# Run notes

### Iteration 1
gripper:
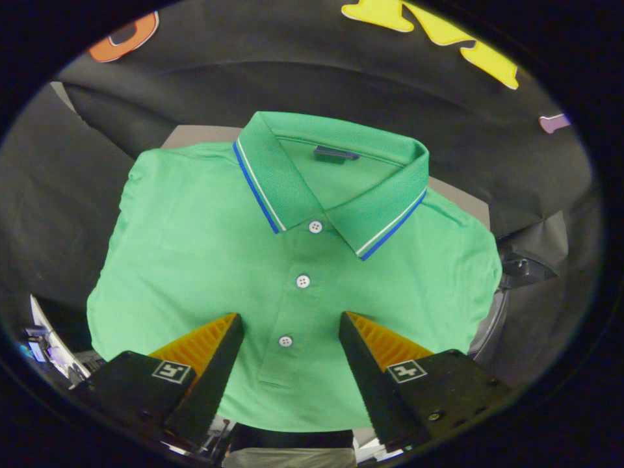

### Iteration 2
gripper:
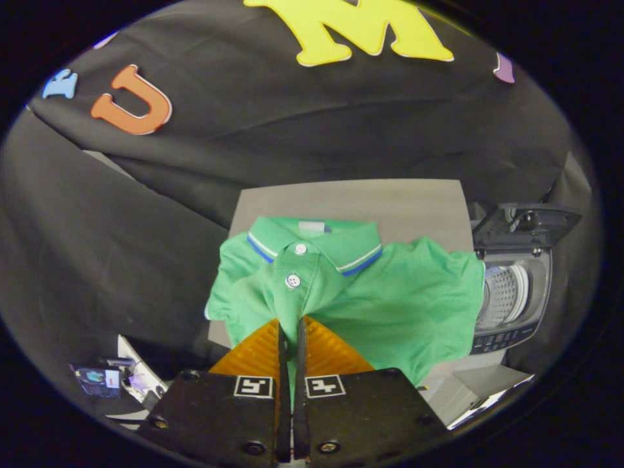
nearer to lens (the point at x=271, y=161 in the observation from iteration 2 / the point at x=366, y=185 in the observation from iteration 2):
The point at x=366, y=185 in the observation from iteration 2
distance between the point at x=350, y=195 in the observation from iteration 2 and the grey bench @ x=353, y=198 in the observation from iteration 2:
0.8 centimeters
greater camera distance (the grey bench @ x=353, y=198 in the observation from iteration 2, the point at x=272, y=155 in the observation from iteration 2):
The point at x=272, y=155 in the observation from iteration 2
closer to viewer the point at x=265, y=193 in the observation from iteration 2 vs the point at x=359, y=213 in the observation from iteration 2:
The point at x=359, y=213 in the observation from iteration 2
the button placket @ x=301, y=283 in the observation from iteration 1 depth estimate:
13.5 centimeters
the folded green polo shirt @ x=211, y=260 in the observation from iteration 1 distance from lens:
13.6 centimeters
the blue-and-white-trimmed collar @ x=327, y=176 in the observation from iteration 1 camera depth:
14.9 centimeters
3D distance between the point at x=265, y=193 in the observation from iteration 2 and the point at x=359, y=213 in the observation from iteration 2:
16.7 centimeters
